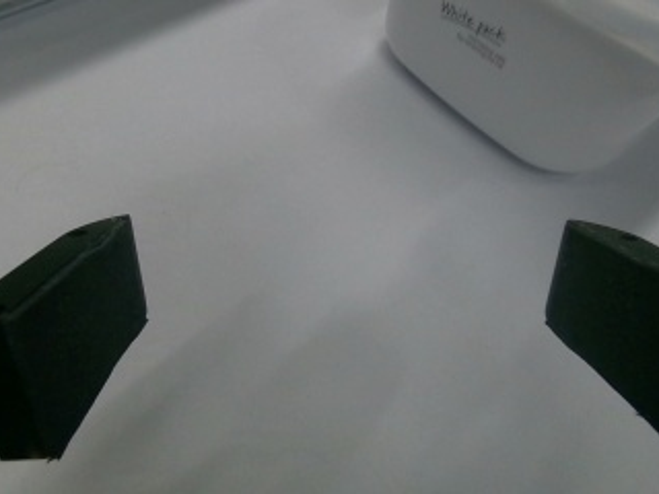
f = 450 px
Input: Pixel x=489, y=132 is how far from the camera, in inches? Number only.
Output: 6.7
Input: Pixel x=235, y=404 is how far from the camera, in inches? Number only.
Output: 4.6
Input: Pixel x=468, y=422 is how far from the camera, in inches? Number only.
Output: 4.8
